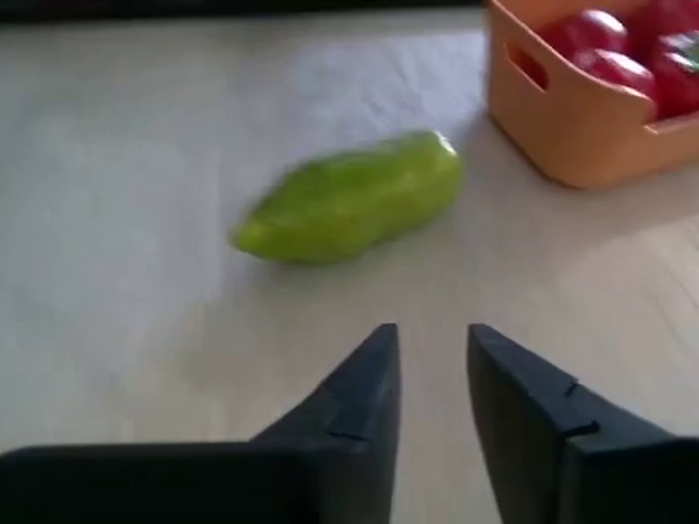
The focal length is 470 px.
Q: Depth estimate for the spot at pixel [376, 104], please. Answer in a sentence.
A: The spot at pixel [376, 104] lies at roughly 35.0 cm from the camera.
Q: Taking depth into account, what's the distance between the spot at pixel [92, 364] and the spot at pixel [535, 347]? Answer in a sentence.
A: The segment joining the spot at pixel [92, 364] and the spot at pixel [535, 347] has a length of 20.5 cm.
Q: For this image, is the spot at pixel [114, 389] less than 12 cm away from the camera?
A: No
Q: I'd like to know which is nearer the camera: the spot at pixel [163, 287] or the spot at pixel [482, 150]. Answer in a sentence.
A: Measured from the camera, the closer of the spot at pixel [163, 287] and the spot at pixel [482, 150] is the spot at pixel [163, 287].
